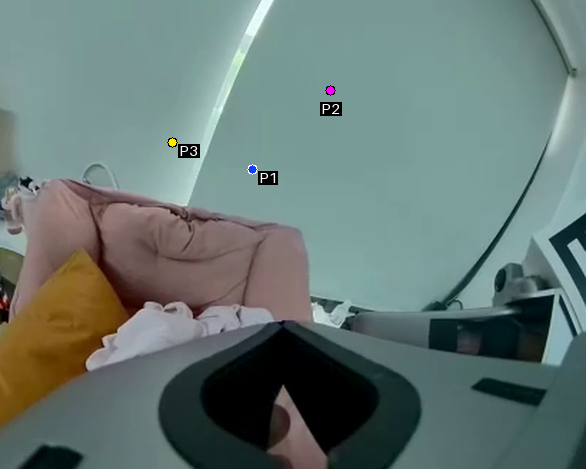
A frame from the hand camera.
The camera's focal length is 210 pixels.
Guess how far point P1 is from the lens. Close to 689 millimetres.
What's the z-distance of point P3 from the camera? Around 655 millimetres.
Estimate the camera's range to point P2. It's about 607 millimetres away.
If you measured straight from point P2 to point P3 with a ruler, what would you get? I get 571 millimetres.
